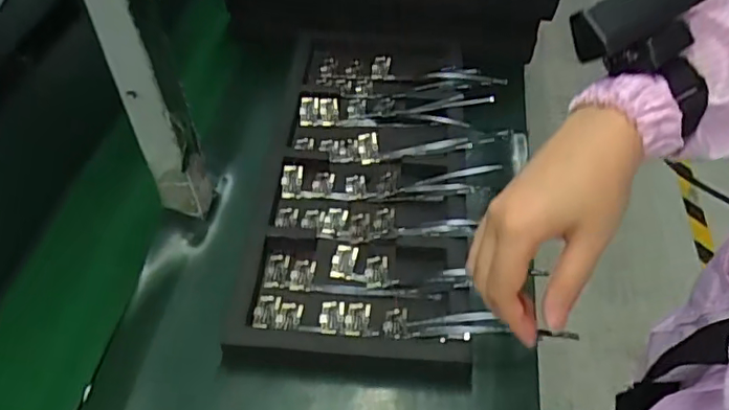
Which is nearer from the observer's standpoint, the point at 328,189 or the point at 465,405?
the point at 465,405

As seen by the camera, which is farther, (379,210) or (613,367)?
(613,367)

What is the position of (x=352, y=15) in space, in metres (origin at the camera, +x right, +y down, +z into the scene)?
(-0.017, -0.264, 0.860)

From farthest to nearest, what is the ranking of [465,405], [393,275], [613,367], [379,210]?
[613,367], [379,210], [393,275], [465,405]

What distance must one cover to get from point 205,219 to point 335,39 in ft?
1.140

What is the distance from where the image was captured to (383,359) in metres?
0.543

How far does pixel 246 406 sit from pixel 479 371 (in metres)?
0.211

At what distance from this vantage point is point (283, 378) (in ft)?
1.855

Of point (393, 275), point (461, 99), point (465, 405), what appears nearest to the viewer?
point (465, 405)

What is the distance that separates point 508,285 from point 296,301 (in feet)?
0.924

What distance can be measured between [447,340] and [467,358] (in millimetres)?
23

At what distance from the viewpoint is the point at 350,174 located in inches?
28.05

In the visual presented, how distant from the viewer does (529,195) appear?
0.349 metres

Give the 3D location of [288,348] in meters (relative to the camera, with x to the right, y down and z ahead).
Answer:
(-0.066, 0.126, 0.541)

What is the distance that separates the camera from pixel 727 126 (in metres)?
0.366

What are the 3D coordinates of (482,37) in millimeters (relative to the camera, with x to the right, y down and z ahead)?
(167, -238, 878)

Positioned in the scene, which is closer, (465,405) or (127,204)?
(465,405)

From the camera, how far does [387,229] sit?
25.73 inches

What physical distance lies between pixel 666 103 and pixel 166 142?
0.423 metres

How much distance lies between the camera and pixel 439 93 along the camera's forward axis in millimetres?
801

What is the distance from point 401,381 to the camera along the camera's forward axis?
1.842 feet

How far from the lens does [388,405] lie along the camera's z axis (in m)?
0.544

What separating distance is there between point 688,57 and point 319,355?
364 millimetres
